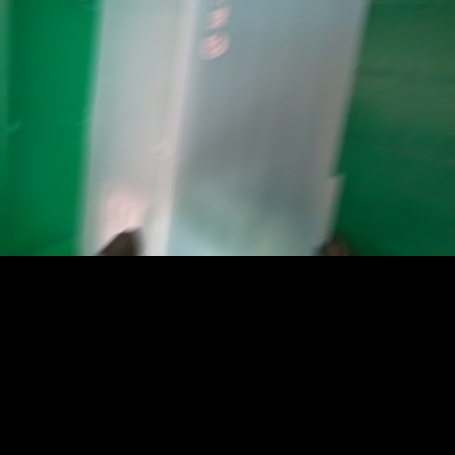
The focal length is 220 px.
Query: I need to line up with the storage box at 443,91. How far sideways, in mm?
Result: From here, 77 mm right.
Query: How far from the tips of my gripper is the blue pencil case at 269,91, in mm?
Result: 64 mm, roughly.
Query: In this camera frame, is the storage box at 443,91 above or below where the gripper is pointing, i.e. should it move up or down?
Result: Go up to aim at the storage box at 443,91.
